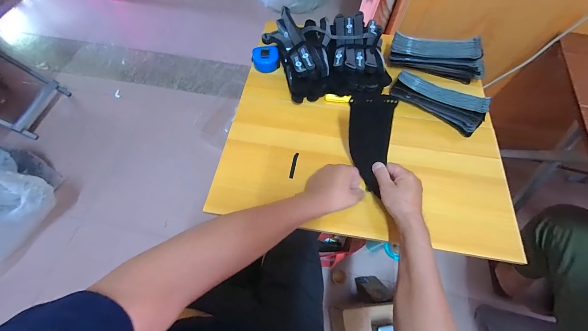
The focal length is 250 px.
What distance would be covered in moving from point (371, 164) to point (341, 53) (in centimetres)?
27.3

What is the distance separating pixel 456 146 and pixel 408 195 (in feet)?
0.731

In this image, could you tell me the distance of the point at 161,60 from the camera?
133.7 cm

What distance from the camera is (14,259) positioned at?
88.2 centimetres

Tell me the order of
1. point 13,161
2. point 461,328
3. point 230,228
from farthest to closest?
1. point 13,161
2. point 461,328
3. point 230,228

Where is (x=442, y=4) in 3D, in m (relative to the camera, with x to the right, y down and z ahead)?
(0.432, -0.469, 0.719)

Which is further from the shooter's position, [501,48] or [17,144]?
[17,144]

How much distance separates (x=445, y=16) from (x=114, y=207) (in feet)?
4.532

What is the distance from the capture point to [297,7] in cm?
149.0

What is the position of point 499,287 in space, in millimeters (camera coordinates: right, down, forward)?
(704, 419, 847)

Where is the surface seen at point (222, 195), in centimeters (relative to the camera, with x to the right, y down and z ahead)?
(-13.8, 5.9, 48.1)

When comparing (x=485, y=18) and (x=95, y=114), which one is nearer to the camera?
(x=485, y=18)

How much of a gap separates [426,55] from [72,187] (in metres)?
1.356

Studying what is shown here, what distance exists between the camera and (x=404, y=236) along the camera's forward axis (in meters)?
0.395

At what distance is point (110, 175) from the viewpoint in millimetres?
1065

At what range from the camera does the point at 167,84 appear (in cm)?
126.6

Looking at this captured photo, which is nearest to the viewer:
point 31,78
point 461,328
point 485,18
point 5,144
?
point 485,18

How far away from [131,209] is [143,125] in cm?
38.4

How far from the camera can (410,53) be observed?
0.607 m

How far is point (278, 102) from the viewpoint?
1.956 ft

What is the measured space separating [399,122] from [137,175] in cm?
103.7

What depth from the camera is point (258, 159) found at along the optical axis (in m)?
0.516

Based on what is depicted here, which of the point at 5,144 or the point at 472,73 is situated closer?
the point at 472,73
